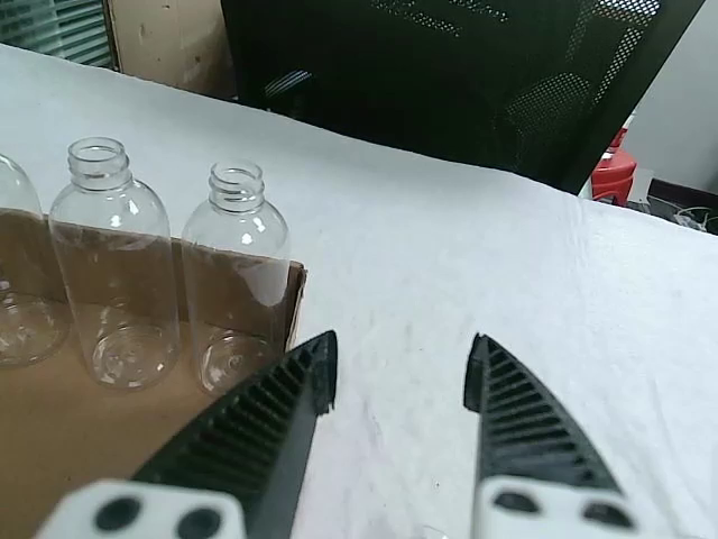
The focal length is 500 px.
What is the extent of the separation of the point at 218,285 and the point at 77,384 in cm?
8.8

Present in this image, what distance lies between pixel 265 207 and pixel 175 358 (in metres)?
0.10

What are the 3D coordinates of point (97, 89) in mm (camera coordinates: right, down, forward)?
(-242, -160, 449)

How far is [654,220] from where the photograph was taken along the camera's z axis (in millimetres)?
423

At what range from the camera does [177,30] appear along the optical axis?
3.867 feet

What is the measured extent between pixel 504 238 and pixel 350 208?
4.53 inches

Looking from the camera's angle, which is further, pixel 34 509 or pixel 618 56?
pixel 618 56

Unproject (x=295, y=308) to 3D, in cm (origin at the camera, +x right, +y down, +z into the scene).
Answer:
(-3.2, 1.6, 21.7)

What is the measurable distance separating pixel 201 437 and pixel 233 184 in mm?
105

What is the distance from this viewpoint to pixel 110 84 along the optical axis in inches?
18.16

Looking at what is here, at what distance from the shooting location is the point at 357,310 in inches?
11.54

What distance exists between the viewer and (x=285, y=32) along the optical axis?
0.56 metres

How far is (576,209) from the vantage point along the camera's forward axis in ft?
1.37

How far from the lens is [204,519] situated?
7.2cm

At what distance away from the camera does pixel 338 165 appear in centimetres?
41.3

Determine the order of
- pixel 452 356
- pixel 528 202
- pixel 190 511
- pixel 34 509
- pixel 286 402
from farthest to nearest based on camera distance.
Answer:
pixel 528 202 → pixel 452 356 → pixel 34 509 → pixel 286 402 → pixel 190 511

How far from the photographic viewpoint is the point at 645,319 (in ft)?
1.07

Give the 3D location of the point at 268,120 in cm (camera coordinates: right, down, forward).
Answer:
(-9.1, -13.4, 45.4)

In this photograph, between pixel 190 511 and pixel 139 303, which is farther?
pixel 139 303

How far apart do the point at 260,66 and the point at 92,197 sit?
486 millimetres

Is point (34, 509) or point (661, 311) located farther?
point (661, 311)

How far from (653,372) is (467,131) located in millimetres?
341

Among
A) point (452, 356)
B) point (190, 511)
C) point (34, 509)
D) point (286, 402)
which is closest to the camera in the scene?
point (190, 511)
